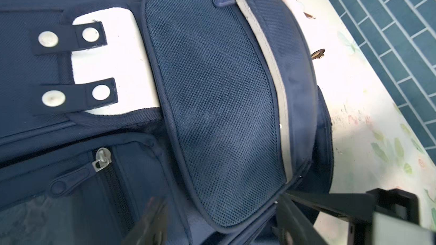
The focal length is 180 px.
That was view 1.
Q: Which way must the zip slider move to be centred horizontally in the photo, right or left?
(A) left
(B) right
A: (B)
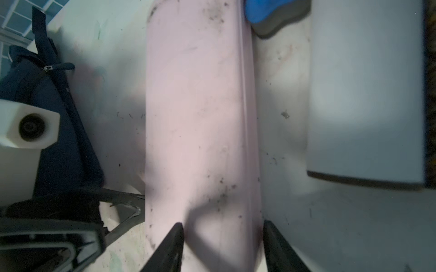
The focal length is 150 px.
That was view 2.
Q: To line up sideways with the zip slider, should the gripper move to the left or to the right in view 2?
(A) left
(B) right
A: (A)
